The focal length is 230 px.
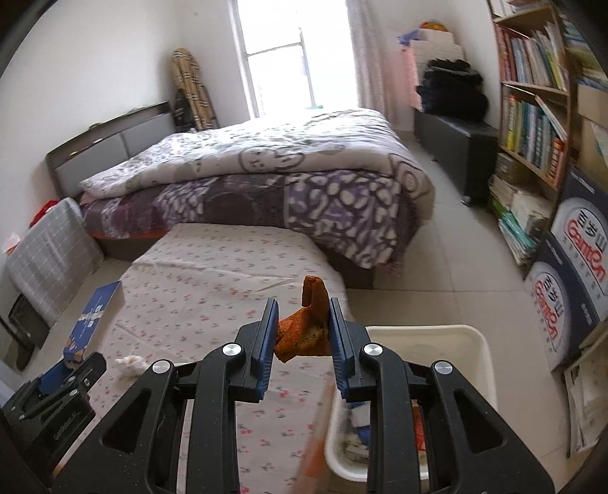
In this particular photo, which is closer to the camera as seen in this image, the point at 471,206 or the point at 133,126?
the point at 471,206

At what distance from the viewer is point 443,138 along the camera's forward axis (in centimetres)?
113.9

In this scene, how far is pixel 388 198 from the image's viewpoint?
1.678ft

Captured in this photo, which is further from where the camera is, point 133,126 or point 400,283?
point 133,126

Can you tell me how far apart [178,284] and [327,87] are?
2466 millimetres

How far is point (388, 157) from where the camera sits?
528 mm

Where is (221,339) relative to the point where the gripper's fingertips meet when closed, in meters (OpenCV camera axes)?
(-0.135, 0.111, 0.215)

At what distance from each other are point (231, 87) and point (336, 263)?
263.5cm

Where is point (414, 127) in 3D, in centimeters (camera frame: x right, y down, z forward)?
(112.1, -123.6, 197.0)

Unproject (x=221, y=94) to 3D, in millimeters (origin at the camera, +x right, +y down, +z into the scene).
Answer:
(-1001, -1858, 2256)

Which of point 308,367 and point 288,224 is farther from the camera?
point 288,224

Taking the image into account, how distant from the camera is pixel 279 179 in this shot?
1.951 ft

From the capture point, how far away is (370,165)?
541 millimetres

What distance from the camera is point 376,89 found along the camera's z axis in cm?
181.0

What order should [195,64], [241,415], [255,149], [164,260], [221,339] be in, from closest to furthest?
[241,415], [221,339], [164,260], [255,149], [195,64]

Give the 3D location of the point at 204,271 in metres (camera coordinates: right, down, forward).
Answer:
(-0.216, 0.048, 0.475)

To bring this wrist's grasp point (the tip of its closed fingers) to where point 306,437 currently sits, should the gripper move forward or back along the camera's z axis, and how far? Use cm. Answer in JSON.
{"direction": "forward", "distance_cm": 8.1}

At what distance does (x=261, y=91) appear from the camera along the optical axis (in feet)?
7.361

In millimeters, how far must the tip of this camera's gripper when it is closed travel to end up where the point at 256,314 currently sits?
274

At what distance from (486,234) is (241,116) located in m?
2.708

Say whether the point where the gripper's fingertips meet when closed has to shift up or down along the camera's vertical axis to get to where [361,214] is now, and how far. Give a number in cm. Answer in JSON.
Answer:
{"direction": "up", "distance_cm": 11.2}

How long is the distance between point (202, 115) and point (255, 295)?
2.691 m

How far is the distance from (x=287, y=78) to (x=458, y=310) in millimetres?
2644

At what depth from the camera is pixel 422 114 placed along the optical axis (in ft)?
4.973

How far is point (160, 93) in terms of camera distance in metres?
1.778

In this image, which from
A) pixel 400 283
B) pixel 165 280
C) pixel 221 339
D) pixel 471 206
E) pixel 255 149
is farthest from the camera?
pixel 471 206

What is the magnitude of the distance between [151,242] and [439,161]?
1752mm
